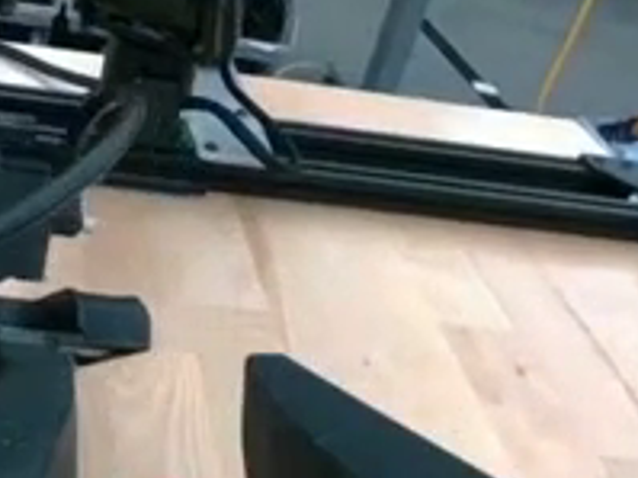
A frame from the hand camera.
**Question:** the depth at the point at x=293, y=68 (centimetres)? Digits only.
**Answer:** 291.8

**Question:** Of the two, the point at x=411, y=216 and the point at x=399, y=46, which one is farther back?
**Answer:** point at x=399, y=46

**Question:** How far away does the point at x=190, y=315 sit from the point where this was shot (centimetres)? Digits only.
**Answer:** 52.4

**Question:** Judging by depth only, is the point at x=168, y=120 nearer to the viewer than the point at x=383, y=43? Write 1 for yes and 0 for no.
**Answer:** 1

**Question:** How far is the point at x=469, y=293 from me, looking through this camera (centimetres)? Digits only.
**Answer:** 62.4

